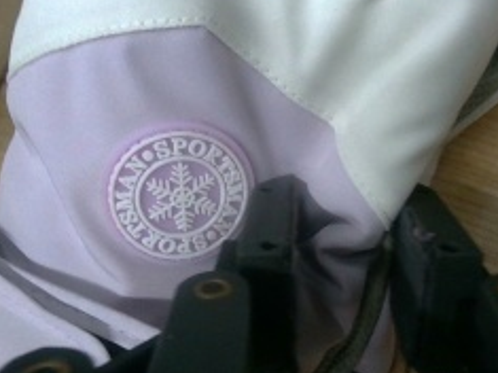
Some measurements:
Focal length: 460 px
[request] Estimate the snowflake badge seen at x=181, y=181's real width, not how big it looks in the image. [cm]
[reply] 2.8 cm.
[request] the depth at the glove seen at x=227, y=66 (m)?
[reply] 0.088 m.
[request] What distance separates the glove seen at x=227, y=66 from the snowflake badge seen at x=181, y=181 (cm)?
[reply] 2.5 cm.
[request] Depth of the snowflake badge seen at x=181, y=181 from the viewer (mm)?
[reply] 94 mm.
